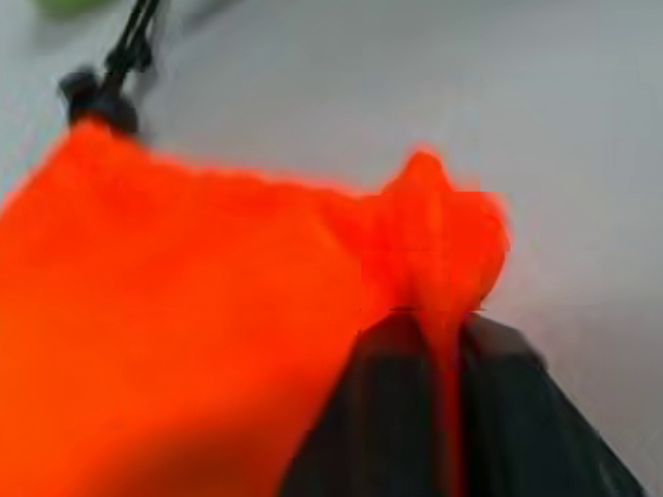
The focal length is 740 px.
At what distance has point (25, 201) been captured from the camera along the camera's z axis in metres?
0.166

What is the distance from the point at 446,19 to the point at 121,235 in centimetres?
8.2

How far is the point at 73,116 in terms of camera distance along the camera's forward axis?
0.662 feet

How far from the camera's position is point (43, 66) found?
238 mm

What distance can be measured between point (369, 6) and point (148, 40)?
0.074 metres

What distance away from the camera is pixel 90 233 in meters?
0.155

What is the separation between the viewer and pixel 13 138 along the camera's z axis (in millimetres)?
224

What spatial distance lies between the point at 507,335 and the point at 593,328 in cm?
2.7

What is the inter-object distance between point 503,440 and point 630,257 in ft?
0.176

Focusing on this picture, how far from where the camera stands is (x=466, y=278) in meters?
0.097

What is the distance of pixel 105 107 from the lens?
0.643ft

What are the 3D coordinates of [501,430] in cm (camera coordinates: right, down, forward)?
(1.6, 1.7, 6.7)

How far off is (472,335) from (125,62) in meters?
0.158

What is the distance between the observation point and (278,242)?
124mm

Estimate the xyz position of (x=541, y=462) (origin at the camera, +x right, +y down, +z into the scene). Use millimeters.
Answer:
(19, 19, 65)

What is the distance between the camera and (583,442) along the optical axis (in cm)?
6.8

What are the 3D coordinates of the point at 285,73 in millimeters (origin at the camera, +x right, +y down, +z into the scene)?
(-11, -41, 176)

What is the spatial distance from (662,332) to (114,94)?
0.504 feet
